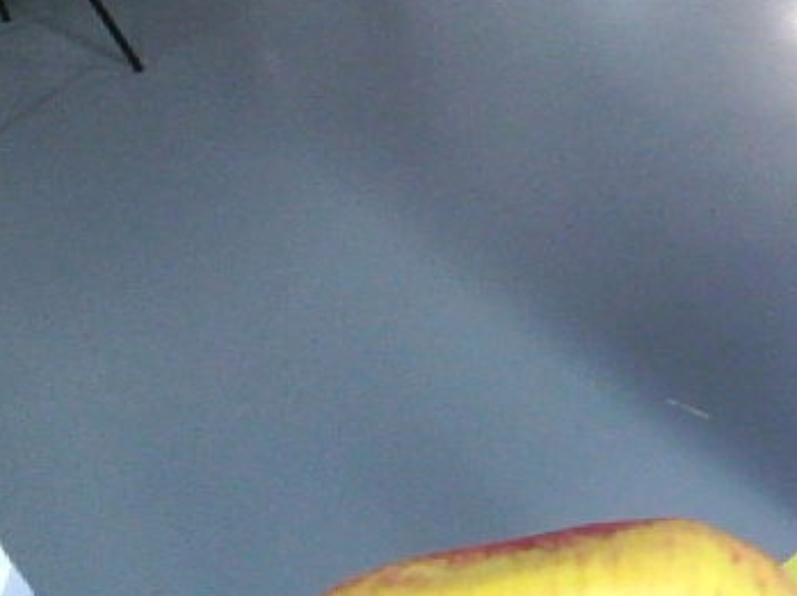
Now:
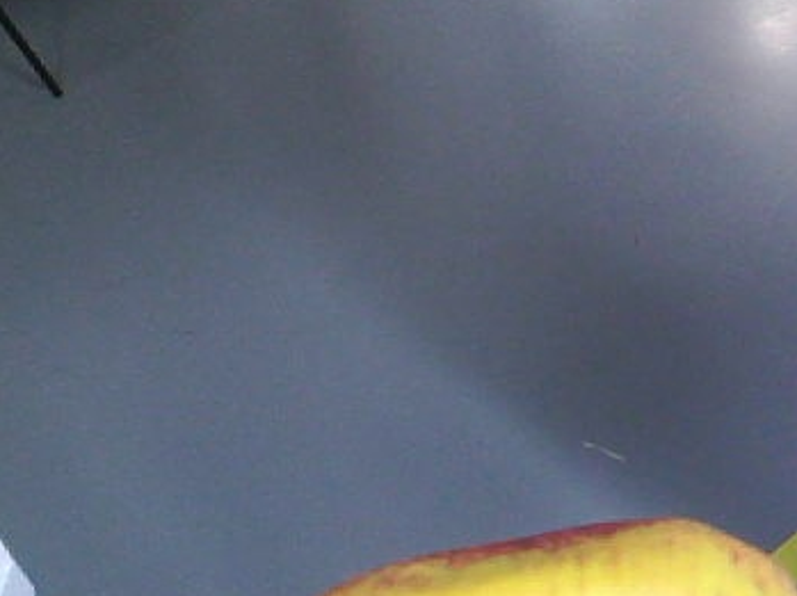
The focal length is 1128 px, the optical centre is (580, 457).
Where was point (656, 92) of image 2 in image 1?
[714, 78]
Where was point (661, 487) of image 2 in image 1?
[746, 449]
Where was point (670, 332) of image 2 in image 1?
[744, 304]
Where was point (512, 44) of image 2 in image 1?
[568, 35]
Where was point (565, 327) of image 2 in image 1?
[640, 301]
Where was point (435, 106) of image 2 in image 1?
[496, 95]
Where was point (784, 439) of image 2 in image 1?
out of view
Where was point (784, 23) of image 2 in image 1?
out of view
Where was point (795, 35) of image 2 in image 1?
out of view
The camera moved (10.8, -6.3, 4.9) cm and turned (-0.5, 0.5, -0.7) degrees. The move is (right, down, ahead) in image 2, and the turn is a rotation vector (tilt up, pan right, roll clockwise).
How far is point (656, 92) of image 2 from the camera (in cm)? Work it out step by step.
Same point in image 1: (714, 78)
Lens distortion: small
Without the rotation = (714, 78) rotated by (0.5, -0.5, 0.7) degrees = (709, 69)
Disparity in x = 709 − 656 = 53 px
Pixels from centre = 709 − 580 = 129 px
Depth = (focal length × move right − pixels from centre × move ahead) ÷ disparity = (1128 × 10.8 − 129 × 4.9) ÷ 53 = (12182.4 − 632.1) ÷ 53 = 11550.3 ÷ 53 = 217.9 cm
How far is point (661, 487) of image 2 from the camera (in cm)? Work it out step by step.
Same point in image 1: (746, 449)
Lens distortion: small
Without the rotation = (746, 449) rotated by (0.5, -0.5, 0.7) degrees = (736, 441)
Disparity in x = 736 − 661 = 75 px
Pixels from centre = 736 − 580 = 156 px
Depth = (focal length × move right − pixels from centre × move ahead) ÷ disparity = (1128 × 10.8 − 156 × 4.9) ÷ 75 = (12182.4 − 764.4) ÷ 75 = 11418 ÷ 75 = 152.2 cm
